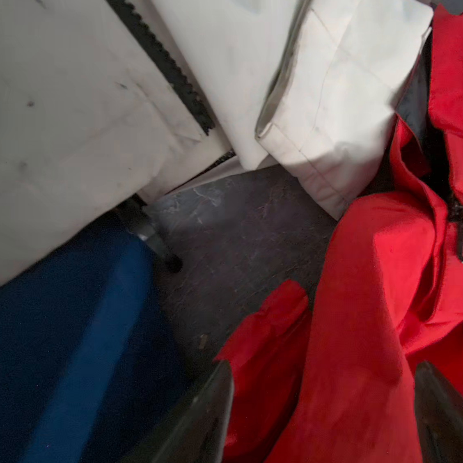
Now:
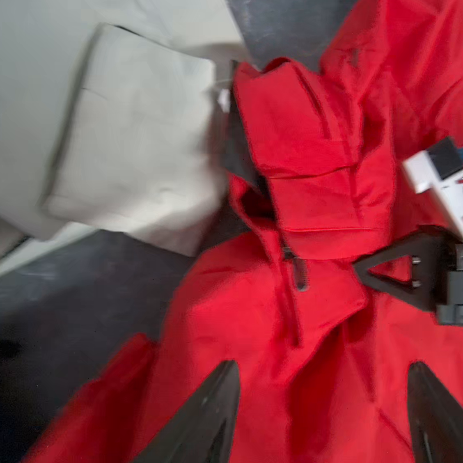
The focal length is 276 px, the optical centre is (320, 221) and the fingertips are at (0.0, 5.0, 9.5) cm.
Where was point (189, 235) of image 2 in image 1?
[344, 197]
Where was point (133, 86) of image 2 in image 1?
[350, 19]
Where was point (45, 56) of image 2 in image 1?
out of view
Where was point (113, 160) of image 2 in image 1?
[316, 97]
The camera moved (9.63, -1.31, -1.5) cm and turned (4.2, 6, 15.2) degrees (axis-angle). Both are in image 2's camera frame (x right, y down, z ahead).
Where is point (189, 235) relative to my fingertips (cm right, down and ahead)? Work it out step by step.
Same point in image 1: (344, 197)
Lens distortion: small
With the camera's turn undone = (344, 197) rotated by (-4.2, -6, -15.2) degrees = (311, 216)
Parallax in x = 311 - 189 = 122 px
Pixels from centre = 311 - 320 = -9 px
Depth = (focal length · move right - pixels from centre · move ahead) / parallax = (276 · 9.63 - (-9) · (-1.5)) / 122 = (2657.88 - 13.5) / 122 = 2644.38 / 122 = 21.7 cm
Right of the camera = (x - centre x) · depth / focal length = (189 - 320) · 21.7 / 276 = -10.3 cm
Down from the camera = (y - centre y) · depth / focal length = (235 - 221) · 21.7 / 276 = 1.1 cm
From the fingertips = (right, down, depth) - fingertips = (-10.3, 1.1, 21.7) - (0.0, 5.0, 9.5) = (-10.3, -3.9, 12.2) cm
If I closed now, would that point be between the fingertips? no
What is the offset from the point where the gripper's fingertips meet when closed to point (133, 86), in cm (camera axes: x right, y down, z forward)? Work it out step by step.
Same point in image 1: (350, 19)
Lens distortion: small
With the camera's turn undone = (350, 19) rotated by (-4.2, -6, -15.2) degrees = (272, 51)
Parallax in x = 272 - 133 = 139 px
Pixels from centre = 272 - 320 = -48 px
Depth = (focal length · move right - pixels from centre · move ahead) / parallax = (276 · 9.63 - (-48) · (-1.5)) / 139 = (2657.88 - 72) / 139 = 2585.88 / 139 = 18.6 cm
Right of the camera ≈ -12.7 cm
Down from the camera ≈ -8.6 cm
From the fingertips = (right, down, depth) - fingertips = (-12.7, -8.6, 18.6) - (0.0, 5.0, 9.5) = (-12.7, -13.6, 9.1) cm
If I closed now, would that point be between the fingertips? no
